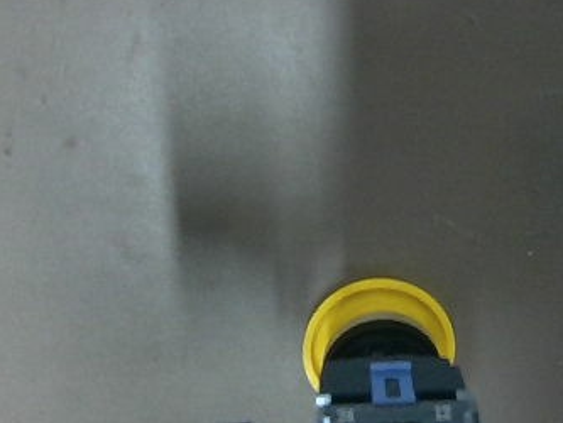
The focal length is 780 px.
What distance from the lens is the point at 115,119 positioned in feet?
0.635

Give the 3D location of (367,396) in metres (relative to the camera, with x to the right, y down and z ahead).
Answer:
(0.016, 0.035, 0.149)

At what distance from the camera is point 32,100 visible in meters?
0.193

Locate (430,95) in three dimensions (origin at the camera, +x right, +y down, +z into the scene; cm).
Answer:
(3.6, -2.8, 18.7)

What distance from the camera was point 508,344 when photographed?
0.205m

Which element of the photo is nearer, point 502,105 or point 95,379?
point 502,105

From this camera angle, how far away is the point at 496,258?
7.80 inches

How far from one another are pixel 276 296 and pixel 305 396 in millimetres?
29

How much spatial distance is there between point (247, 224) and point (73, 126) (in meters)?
0.048

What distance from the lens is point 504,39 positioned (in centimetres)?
18.2

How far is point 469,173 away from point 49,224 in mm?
104

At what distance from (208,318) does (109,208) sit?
0.123ft

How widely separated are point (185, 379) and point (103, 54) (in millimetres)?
86

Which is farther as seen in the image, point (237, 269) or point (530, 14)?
point (237, 269)

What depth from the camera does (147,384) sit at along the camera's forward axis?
0.214 m

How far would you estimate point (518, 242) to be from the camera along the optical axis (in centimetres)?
19.7

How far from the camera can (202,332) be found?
20.9 cm

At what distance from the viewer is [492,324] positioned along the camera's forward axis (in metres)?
0.204

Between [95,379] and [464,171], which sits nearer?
[464,171]

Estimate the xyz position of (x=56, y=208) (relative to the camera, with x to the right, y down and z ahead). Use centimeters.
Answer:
(-5.5, -0.1, 20.1)

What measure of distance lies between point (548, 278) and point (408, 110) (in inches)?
2.29
